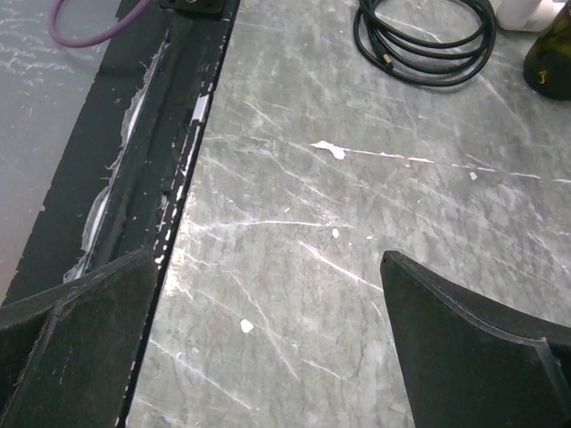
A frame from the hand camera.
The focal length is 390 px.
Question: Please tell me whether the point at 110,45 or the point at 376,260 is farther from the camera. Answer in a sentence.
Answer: Seen from the camera, of the point at 110,45 and the point at 376,260 the further one is the point at 110,45.

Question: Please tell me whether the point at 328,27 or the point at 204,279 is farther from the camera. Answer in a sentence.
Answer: Seen from the camera, of the point at 328,27 and the point at 204,279 the further one is the point at 328,27.

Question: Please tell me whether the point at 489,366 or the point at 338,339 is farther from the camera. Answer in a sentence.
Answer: Seen from the camera, of the point at 489,366 and the point at 338,339 the further one is the point at 338,339.

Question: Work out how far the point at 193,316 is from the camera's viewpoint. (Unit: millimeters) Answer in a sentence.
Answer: From the lens, the point at 193,316 is about 303 millimetres away.

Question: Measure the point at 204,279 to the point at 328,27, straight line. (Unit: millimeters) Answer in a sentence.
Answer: The real-world distance between the point at 204,279 and the point at 328,27 is approximately 303 millimetres.

